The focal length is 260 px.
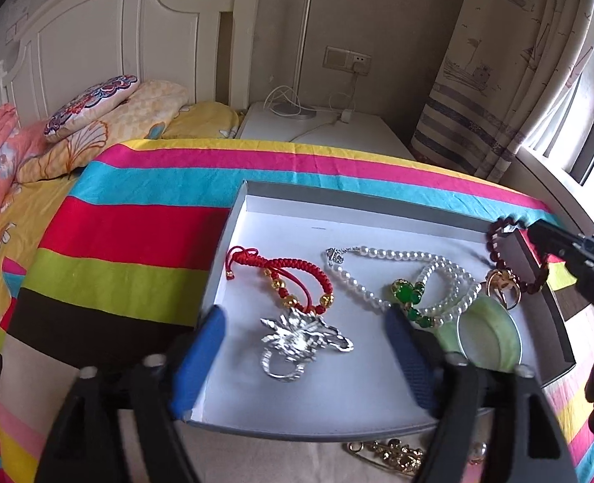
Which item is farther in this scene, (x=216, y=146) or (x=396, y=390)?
(x=216, y=146)

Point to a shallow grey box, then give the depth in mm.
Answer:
(264,189), 199 mm

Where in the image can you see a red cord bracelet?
(299, 276)

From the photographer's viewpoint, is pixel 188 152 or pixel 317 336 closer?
pixel 317 336

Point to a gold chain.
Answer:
[395,457]

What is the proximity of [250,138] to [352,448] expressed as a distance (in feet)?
2.157

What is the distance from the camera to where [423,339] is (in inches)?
3.16

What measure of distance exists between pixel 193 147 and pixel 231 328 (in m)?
0.235

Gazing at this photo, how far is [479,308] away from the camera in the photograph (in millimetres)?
154

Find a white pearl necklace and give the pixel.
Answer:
(410, 268)

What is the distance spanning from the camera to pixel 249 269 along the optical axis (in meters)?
0.172

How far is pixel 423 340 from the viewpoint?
0.080 m

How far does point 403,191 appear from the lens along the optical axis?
271 mm

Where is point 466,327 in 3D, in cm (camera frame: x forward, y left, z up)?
(15.4, -12.6, -6.4)

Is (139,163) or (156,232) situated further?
(139,163)

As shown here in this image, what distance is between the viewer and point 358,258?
0.191m

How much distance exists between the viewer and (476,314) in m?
0.157

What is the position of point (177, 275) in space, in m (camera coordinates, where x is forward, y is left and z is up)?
(0.165, 0.084, -0.023)

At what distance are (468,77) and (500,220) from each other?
1.975 ft

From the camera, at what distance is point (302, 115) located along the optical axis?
0.753 m

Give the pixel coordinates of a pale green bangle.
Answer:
(494, 335)

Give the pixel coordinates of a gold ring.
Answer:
[501,285]

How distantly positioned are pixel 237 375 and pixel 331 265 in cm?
9.8
